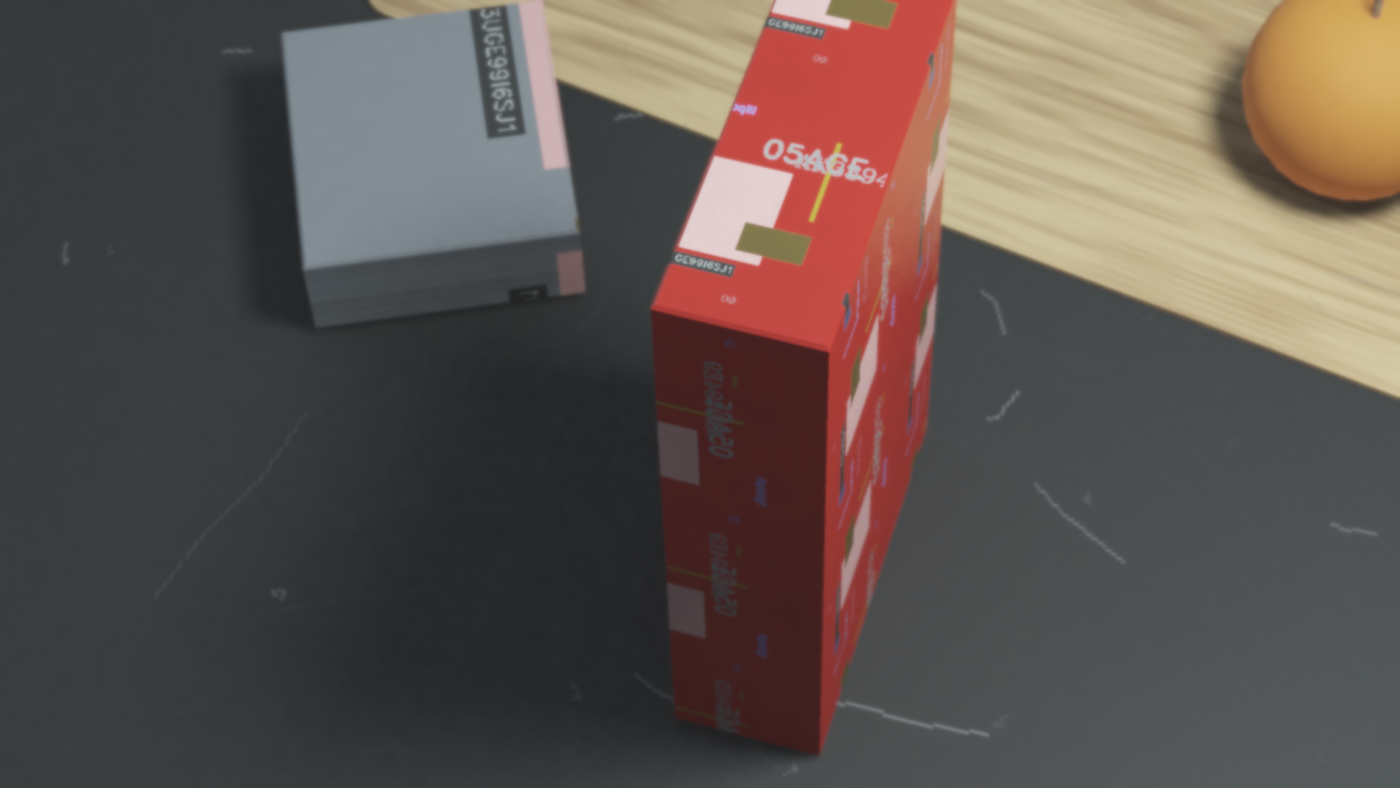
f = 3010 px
How far away from the viewer does the box at [800, 358] sit?
58.4 cm

distance camera the spot at pixel [434, 193]
78.0 cm

What is the distance between the camera and the spot at pixel [733, 528]?
64.4 cm

